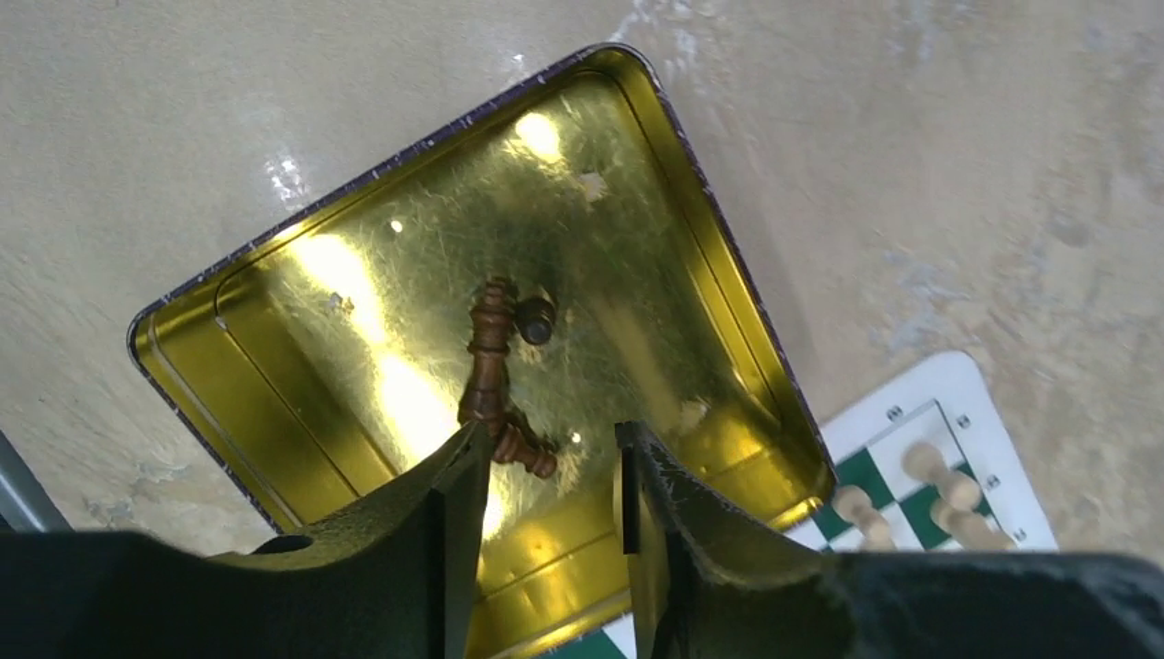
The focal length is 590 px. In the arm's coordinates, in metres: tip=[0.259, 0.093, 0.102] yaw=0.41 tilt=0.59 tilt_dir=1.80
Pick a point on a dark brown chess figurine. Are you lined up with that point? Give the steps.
Dark brown chess figurine: at (486, 405)
Going straight down, the gripper lands at: (543, 344)
Error right in the image ≈ -0.021 m
Error up in the image ≈ -0.019 m
Image right, in the arm's axes = (cos(yaw), sin(yaw)) = (cos(0.41), sin(0.41)) = (0.917, 0.399)
Image up, in the arm's axes = (-sin(yaw), cos(yaw)) = (-0.399, 0.917)
Move = error right × image right + error up × image up = -0.021 × (0.917, 0.399) + (-0.019) × (-0.399, 0.917) = (-0.012, -0.026) m
Target = tip + move = (0.259, 0.093) + (-0.012, -0.026) = (0.247, 0.067) m
Length of the move = √((-0.012)² + (-0.026)²) = 0.029 m
Lined up (within 0.02 m)? 0.029 ≥ 0.02, so no
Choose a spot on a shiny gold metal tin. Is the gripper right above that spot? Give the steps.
Shiny gold metal tin: at (301, 353)
Going straight down, the gripper lands at: (543, 344)
Error right in the image ≈ -0.091 m
Error up in the image ≈ -0.002 m
Image right, in the arm's axes = (cos(yaw), sin(yaw)) = (cos(0.41), sin(0.41)) = (0.917, 0.399)
Image up, in the arm's axes = (-sin(yaw), cos(yaw)) = (-0.399, 0.917)
Move = error right × image right + error up × image up = -0.091 × (0.917, 0.399) + (-0.002) × (-0.399, 0.917) = (-0.083, -0.038) m
Target = tip + move = (0.259, 0.093) + (-0.083, -0.038) = (0.176, 0.055) m
Length of the move = √((-0.083)² + (-0.038)²) = 0.091 m
Lined up (within 0.02 m)? 0.091 ≥ 0.02, so no
